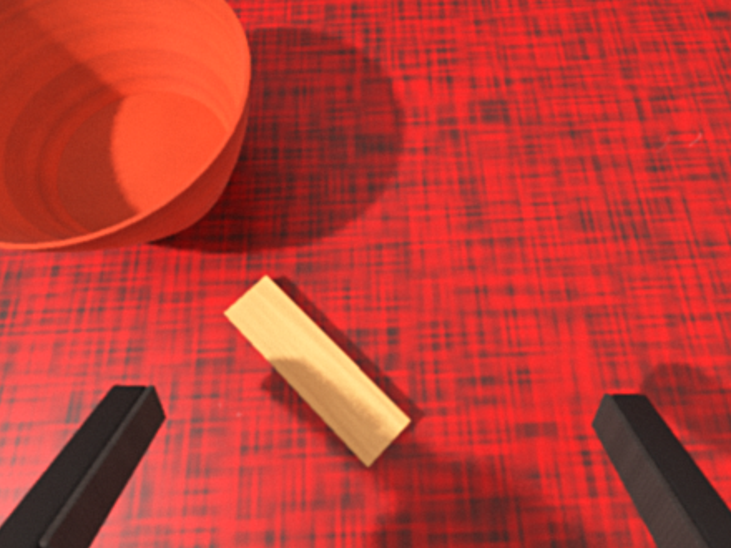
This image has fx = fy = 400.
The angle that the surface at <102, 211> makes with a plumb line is 90 deg.
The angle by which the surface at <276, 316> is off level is 0 deg.
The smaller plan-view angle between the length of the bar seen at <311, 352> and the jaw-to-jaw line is 43 deg.
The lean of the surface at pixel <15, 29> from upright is 23 deg.
